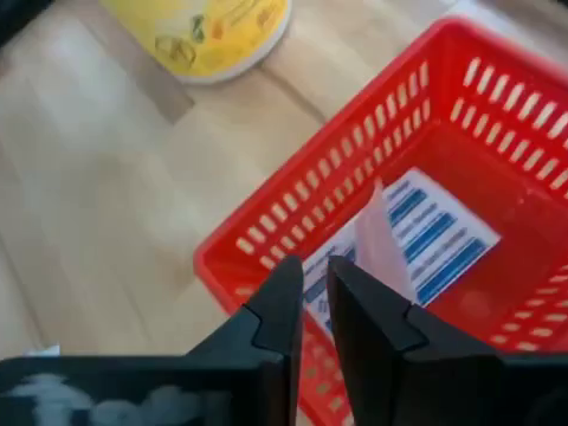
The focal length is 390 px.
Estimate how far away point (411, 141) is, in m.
0.200
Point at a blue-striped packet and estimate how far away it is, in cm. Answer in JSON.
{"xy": [428, 231], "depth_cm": 18.4}
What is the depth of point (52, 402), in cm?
3.6
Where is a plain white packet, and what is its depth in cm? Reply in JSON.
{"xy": [375, 231], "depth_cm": 19.1}
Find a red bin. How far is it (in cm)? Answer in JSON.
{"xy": [465, 154], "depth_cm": 19.4}
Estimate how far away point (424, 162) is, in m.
0.198
